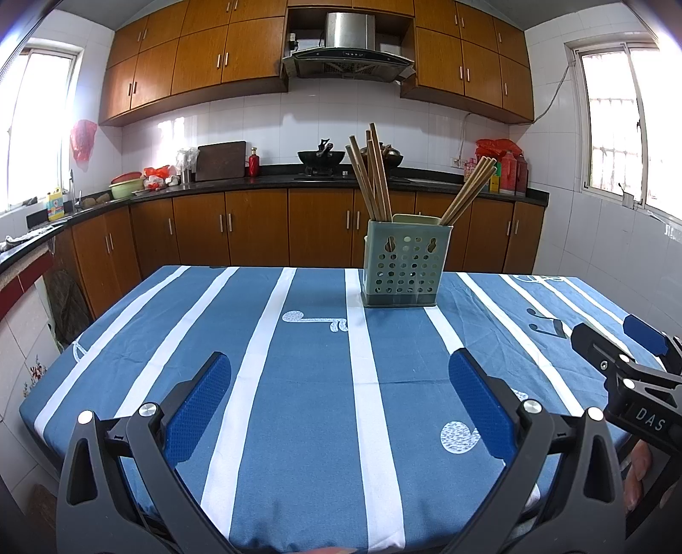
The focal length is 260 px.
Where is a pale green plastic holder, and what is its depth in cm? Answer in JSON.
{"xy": [406, 251], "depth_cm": 38.8}
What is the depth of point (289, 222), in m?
1.486
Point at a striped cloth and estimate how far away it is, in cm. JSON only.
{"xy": [342, 435], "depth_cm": 20.7}
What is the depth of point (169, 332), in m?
0.324
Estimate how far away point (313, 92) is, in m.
1.648
